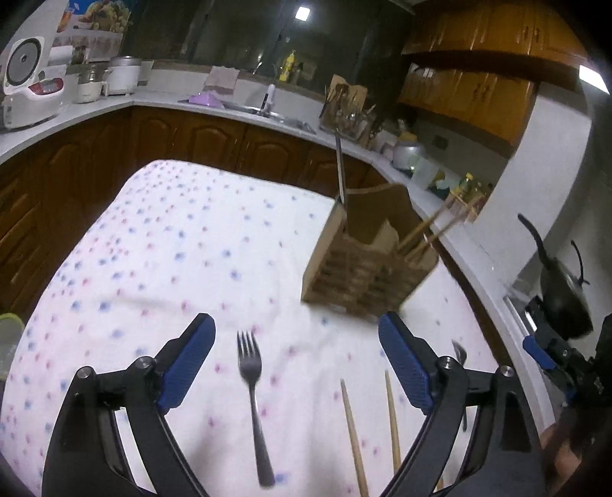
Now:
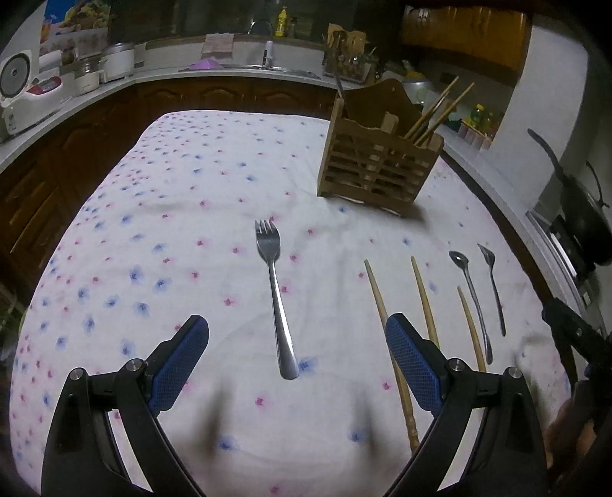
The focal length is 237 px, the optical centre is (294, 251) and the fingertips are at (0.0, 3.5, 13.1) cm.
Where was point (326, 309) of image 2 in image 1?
[301, 432]
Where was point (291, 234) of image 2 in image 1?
[272, 353]
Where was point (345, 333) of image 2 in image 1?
[317, 454]
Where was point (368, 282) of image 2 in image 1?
[341, 403]
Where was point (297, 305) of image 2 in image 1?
[275, 428]
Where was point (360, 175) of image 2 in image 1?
[347, 288]
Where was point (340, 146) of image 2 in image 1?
[333, 262]
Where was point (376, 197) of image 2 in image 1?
[360, 308]
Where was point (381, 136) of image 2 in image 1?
[377, 255]
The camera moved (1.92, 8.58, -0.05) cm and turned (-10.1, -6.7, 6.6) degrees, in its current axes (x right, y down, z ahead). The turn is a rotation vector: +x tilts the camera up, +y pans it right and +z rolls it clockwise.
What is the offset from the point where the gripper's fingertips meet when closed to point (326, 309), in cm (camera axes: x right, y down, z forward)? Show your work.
Same point in image 1: (301, 432)
Lens distortion: too large to triangulate
Estimated depth ~ 20.5 cm
Right of the camera ~ 2.8 cm
Down from the camera ~ 5.2 cm
From the fingertips = (right, down, depth) - fingertips = (2.8, 5.2, 20.5) - (0.0, 3.5, 13.1) = (2.8, 1.7, 7.4) cm
Between the fingers? no
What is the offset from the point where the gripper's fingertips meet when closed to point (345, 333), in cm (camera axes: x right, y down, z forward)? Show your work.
Same point in image 1: (317, 454)
Lens distortion: too large to triangulate
Estimated depth ~ 19.1 cm
Right of the camera ~ 4.4 cm
Down from the camera ~ 7.1 cm
From the fingertips = (right, down, depth) - fingertips = (4.4, 7.1, 19.1) - (0.0, 3.5, 13.1) = (4.4, 3.6, 6.0) cm
Between the fingers? no
